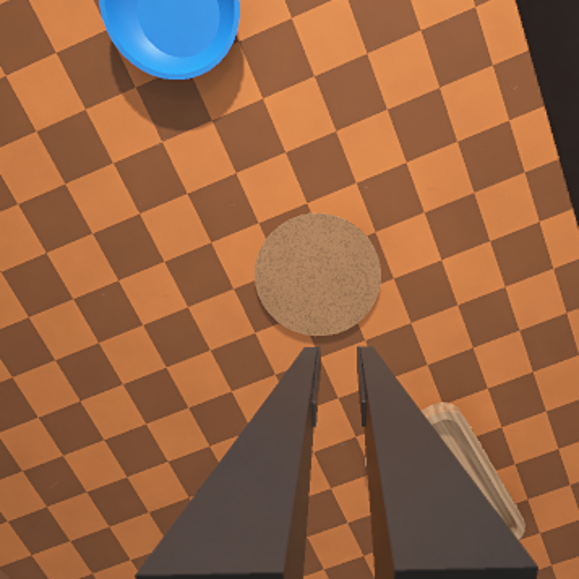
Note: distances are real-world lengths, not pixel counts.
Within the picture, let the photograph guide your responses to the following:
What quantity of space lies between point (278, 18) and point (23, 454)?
36.4 centimetres

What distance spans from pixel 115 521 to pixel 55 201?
0.25m

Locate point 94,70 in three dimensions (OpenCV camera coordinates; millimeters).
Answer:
(-117, -137, 263)

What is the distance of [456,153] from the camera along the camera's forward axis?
0.807 ft

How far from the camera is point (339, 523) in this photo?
339 millimetres

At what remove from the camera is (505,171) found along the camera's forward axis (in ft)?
0.80

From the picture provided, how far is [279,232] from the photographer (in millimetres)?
273

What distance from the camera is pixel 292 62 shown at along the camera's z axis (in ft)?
0.80

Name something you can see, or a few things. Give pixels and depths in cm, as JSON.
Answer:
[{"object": "bowl", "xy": [169, 2], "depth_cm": 24.2}, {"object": "coaster", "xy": [317, 274], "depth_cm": 27.8}]

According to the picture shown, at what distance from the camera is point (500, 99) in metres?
0.23

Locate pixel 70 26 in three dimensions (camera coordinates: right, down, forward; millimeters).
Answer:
(-129, -160, 258)

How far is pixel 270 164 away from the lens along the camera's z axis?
265mm

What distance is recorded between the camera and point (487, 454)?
1.004ft
